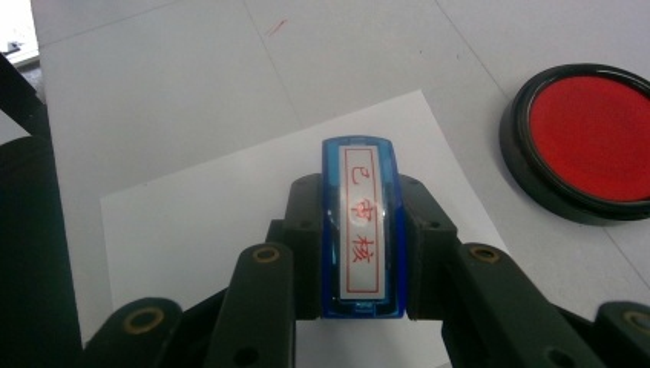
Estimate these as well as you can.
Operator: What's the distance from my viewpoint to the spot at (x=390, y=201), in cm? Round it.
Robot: 9 cm
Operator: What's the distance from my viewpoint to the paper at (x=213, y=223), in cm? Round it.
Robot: 14 cm
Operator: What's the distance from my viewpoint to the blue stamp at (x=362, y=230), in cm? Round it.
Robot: 8 cm
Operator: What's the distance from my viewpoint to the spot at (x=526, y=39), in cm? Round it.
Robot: 16 cm
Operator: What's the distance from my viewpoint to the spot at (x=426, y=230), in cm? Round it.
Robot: 7 cm
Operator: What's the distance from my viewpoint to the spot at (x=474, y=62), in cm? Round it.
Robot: 16 cm
